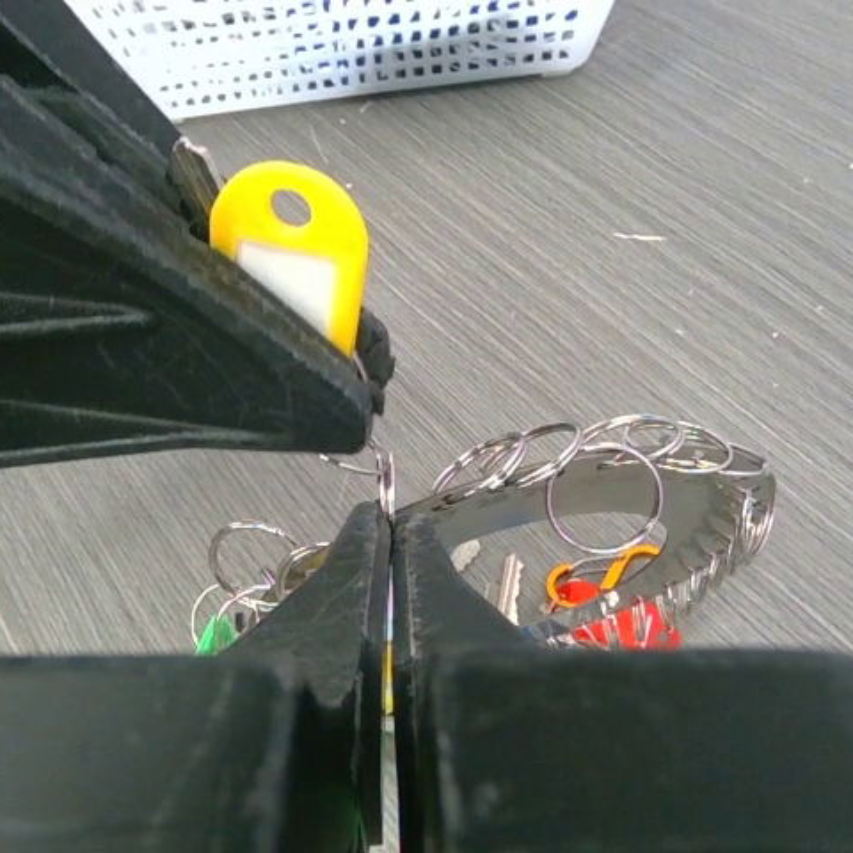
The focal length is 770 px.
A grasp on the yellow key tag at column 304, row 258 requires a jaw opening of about 0.023m.
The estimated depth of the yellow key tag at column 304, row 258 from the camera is 0.106m.
